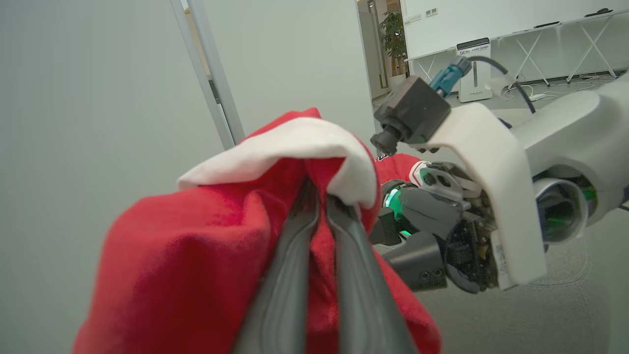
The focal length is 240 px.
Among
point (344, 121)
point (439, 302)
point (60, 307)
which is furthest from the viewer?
point (344, 121)

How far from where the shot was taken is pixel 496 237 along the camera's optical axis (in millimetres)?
110

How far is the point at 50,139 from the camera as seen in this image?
0.434 m

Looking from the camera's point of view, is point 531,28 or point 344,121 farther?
point 531,28

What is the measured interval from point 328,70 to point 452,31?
285.0 cm

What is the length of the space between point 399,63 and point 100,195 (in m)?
4.875

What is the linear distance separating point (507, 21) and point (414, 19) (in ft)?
3.585

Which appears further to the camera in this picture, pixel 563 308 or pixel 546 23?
pixel 546 23

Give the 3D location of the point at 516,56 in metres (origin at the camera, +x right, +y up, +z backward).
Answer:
(2.346, 1.323, -2.684)

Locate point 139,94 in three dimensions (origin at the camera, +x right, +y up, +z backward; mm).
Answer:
(-413, 179, -554)

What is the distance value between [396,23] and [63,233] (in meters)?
5.000

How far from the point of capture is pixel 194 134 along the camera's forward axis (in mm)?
659

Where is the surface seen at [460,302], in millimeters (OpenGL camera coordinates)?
(230, -209, -371)

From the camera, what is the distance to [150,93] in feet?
1.873

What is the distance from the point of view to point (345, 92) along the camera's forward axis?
1.222 meters

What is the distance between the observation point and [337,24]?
115.3 cm

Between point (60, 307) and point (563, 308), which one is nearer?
point (563, 308)

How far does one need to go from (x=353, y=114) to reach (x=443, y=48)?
2.727m

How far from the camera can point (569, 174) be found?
0.132m

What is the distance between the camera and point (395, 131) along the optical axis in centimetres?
13.9

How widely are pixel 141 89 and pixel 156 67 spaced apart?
0.072 m

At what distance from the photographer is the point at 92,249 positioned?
1.602 feet

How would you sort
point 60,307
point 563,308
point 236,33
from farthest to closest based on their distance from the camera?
point 236,33 > point 60,307 > point 563,308
